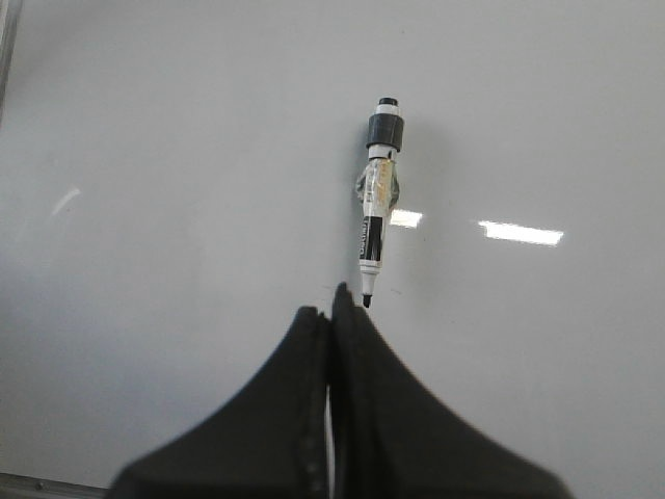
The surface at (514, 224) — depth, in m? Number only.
0.356
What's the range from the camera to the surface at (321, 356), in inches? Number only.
4.1
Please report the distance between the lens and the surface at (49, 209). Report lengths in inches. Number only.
15.0
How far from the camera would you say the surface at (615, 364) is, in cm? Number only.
34.4
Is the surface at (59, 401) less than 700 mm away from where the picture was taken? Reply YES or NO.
YES
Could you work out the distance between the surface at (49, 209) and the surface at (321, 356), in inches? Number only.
13.7
